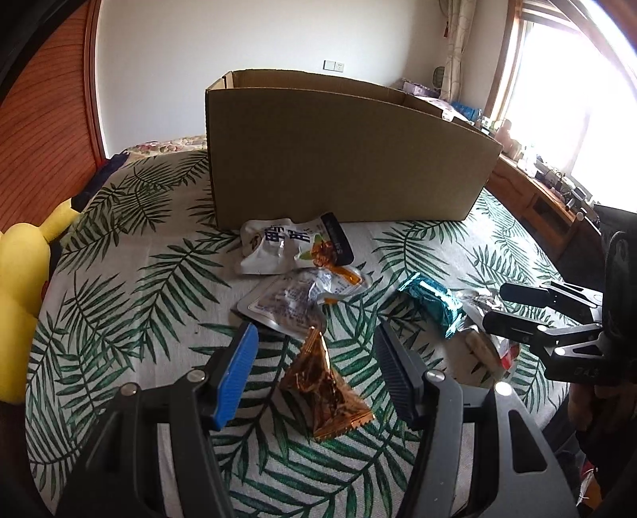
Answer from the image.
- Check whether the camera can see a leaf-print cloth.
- yes
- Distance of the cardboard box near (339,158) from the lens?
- 17.7 centimetres
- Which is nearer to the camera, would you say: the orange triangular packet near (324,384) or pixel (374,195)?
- the orange triangular packet near (324,384)
